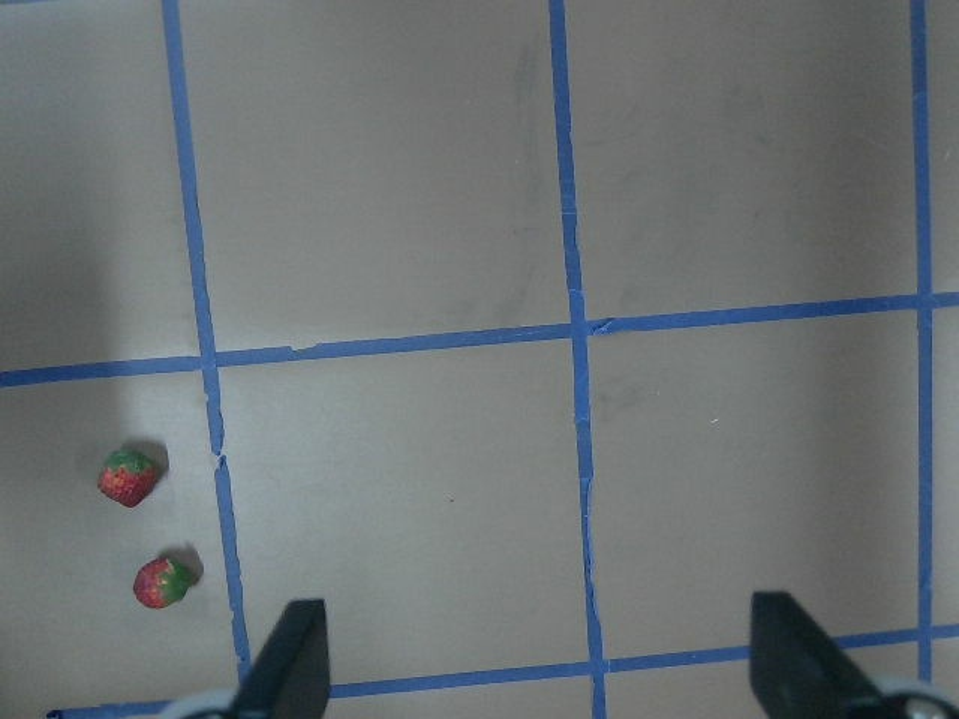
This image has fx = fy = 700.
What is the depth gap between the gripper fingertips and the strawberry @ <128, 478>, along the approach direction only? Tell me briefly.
26.5 centimeters in the pointing direction.
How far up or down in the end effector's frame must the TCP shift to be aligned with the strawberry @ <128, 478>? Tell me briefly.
The gripper should go 4.3 centimeters down.
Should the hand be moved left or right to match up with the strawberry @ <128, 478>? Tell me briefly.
Should be left.
